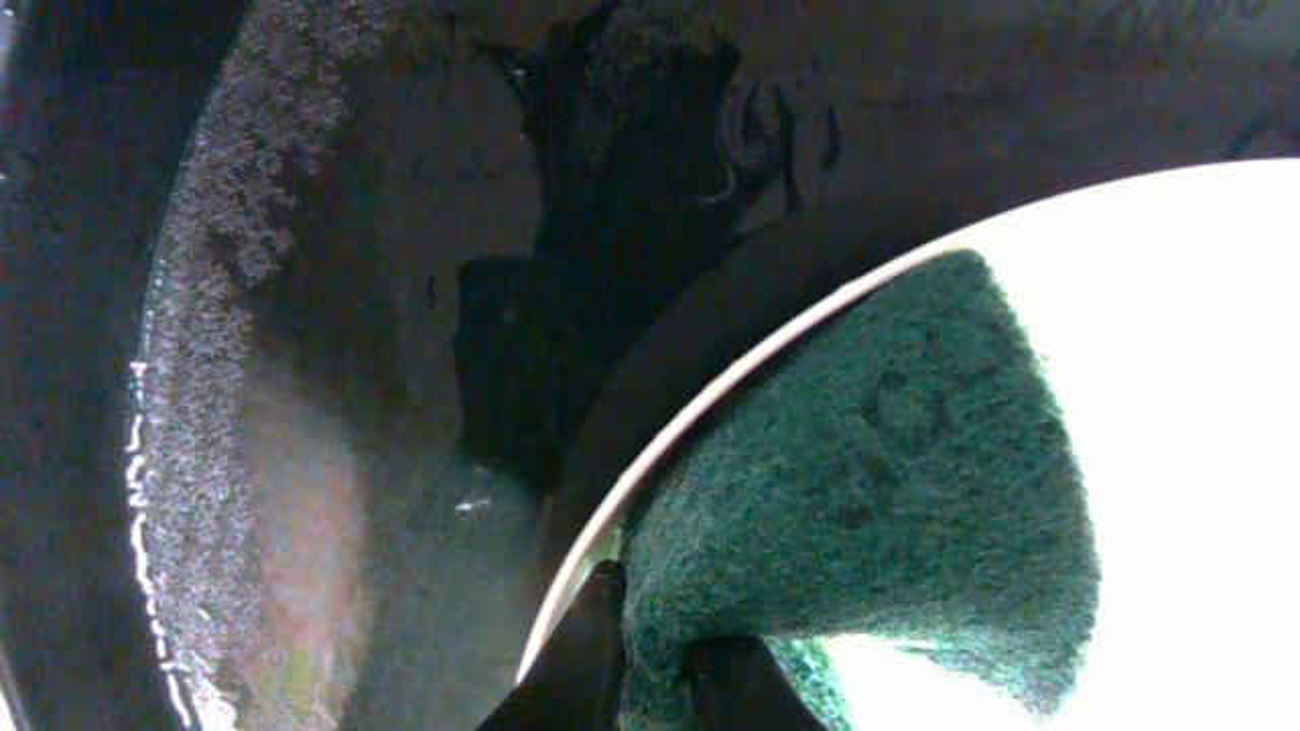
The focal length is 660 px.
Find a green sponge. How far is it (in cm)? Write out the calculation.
Pixel: (868, 508)
Edges: (648, 507), (1080, 477)
Span in pixels = sqrt((1080 - 648)^2 + (507 - 477)^2) = 433 px
Actual span ≈ 7.2 cm
Depth = focal length * actual span / span in pixels = 660 * 7.2 / 433 = 11.0 cm
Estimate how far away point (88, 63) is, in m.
0.082
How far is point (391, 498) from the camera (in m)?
0.103
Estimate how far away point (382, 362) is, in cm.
9.6
